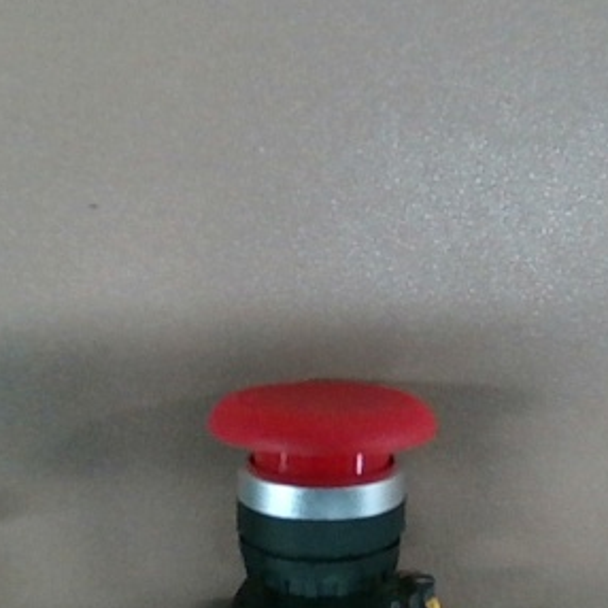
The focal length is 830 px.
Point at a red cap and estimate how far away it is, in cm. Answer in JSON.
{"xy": [319, 424], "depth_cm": 14.1}
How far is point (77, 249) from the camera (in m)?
0.158
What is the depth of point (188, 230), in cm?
15.8
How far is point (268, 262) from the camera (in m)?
0.159
